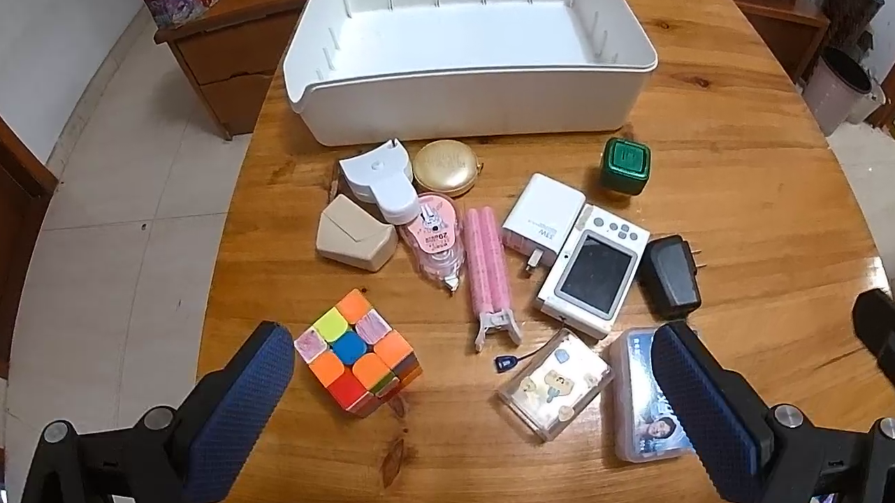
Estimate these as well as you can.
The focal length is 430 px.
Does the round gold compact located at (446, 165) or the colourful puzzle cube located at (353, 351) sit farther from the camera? It's the round gold compact.
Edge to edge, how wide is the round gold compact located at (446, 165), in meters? 0.054 meters, roughly.
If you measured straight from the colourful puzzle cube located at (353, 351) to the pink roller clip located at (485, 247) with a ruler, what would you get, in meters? Just about 0.118 meters.
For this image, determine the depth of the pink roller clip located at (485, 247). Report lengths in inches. It's roughly 11.8 inches from the lens.
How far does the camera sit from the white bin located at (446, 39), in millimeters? Maybe 454 millimeters.
